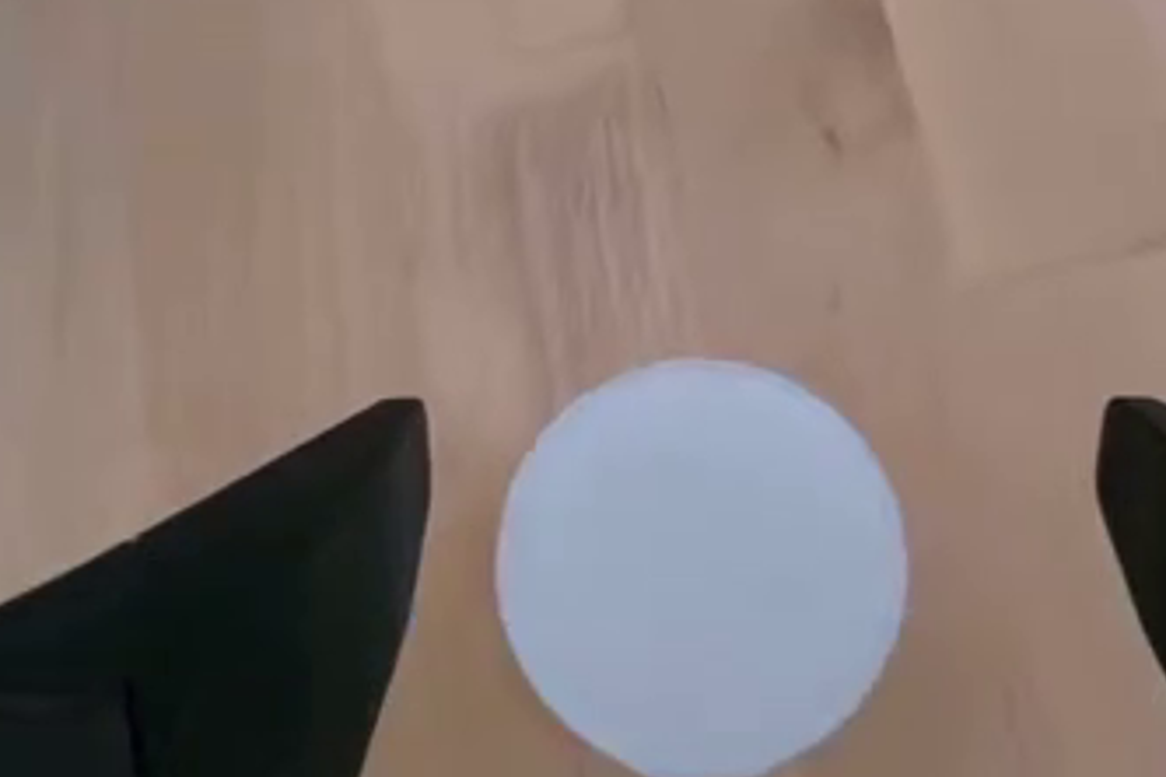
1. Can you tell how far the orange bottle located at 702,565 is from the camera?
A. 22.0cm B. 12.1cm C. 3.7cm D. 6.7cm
B.
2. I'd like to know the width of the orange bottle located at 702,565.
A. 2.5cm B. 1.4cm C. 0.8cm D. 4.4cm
D.
